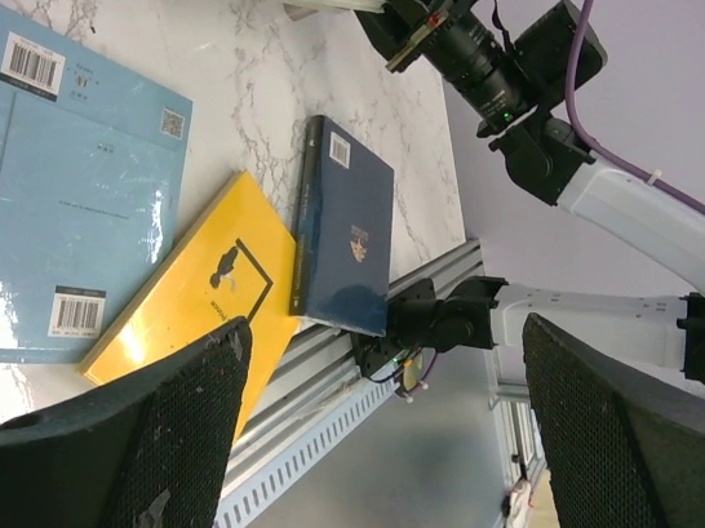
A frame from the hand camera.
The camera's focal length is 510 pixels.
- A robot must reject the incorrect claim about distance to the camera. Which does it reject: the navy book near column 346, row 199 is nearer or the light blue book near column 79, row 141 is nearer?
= the navy book is nearer
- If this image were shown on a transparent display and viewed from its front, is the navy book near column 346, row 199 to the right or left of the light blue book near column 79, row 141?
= right
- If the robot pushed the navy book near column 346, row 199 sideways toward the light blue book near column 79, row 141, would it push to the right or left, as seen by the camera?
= left
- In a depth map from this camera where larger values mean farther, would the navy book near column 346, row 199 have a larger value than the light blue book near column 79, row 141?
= yes
